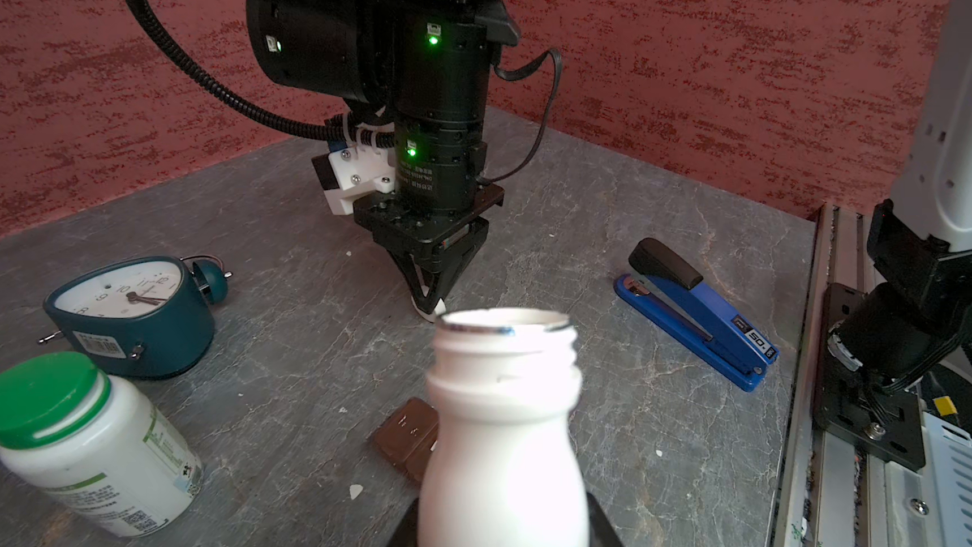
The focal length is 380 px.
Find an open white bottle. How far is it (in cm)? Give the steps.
Position in the image: (503, 431)
Opposite edges: (425, 474), (580, 474)
Apparent size = 580 - 425 = 155 px
Actual size ≈ 2.9 cm
Depth = focal length * actual size / apparent size = 380 * 2.9 / 155 = 7.1 cm
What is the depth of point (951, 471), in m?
0.288
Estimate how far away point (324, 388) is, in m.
0.302
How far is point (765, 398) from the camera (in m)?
0.326
